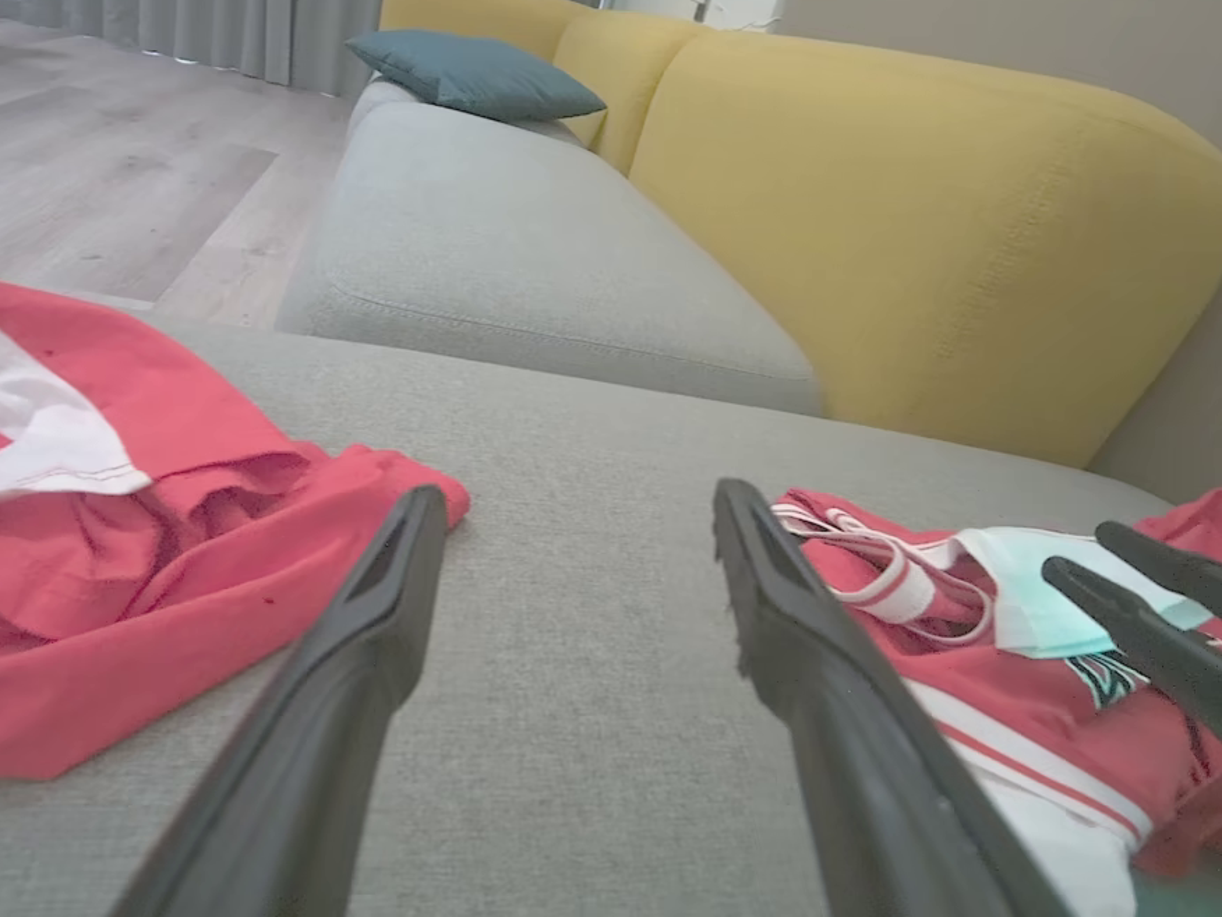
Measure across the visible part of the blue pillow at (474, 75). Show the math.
Real size ≈ 65.7 cm
Opposite edges: (348, 42), (605, 109)
Size in the image = √((605 - 348)² + (109 - 42)²) = 266 px
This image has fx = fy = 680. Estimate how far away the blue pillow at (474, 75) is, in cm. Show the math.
Depth = focal length × real size / size in the image = 680 × 65.7 / 266 = 168.0 cm
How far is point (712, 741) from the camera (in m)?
0.233
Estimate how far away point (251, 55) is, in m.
3.132
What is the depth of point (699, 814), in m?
0.211
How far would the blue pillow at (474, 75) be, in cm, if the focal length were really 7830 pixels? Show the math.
Depth = focal length × real size / size in the image = 7830 × 65.7 / 266 = 1934.0 cm
